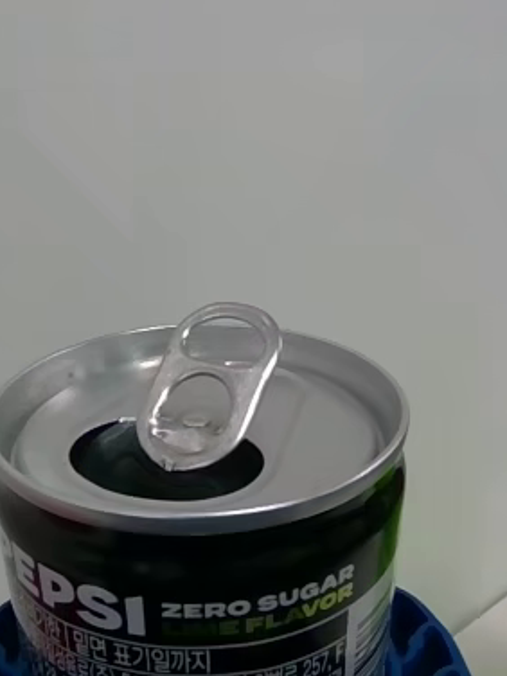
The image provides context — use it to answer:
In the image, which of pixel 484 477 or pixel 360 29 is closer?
pixel 360 29

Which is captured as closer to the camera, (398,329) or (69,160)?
(69,160)

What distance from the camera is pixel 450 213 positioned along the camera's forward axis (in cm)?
38.9

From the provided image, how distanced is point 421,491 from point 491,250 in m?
0.154

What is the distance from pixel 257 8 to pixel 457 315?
0.212m

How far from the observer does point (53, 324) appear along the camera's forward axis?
0.262 meters

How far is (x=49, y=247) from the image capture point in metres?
0.254

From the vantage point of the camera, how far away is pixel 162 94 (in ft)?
0.881

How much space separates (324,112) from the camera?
1.045 feet

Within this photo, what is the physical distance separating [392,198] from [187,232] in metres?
0.121

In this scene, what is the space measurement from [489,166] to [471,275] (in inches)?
2.41

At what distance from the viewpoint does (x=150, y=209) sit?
0.277m

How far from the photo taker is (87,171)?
0.256 meters

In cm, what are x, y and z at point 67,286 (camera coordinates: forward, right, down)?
(26.2, -7.0, -1.9)

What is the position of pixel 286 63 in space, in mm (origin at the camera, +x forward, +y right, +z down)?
(300, 14, -114)

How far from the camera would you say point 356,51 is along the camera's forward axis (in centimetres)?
32.2

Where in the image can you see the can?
[202,576]

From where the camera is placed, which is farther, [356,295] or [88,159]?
[356,295]
